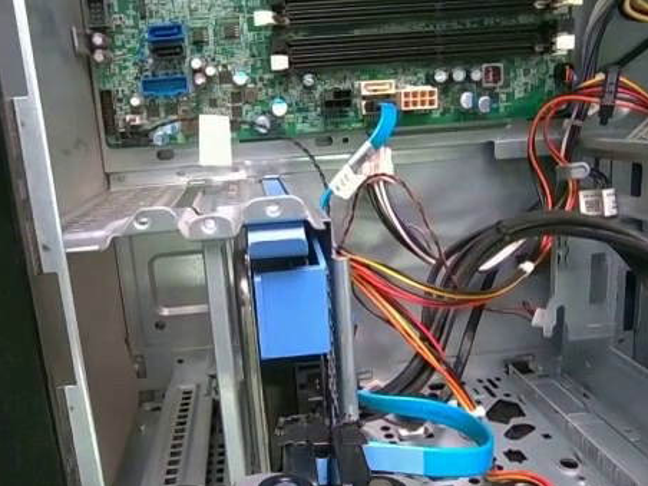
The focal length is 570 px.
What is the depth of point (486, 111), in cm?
29.2
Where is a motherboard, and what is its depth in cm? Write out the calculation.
Location: (277, 7)
Opposite edges: (84, 16), (579, 0)
Span in the image = √((579 − 84)² + (16 − 0)²) = 495 px
True span ≈ 23.8 cm
Depth = focal length × true span / span in the image = 570 × 23.8 / 495 = 27.4 cm
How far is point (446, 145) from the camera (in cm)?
31.2
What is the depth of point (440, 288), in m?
0.252
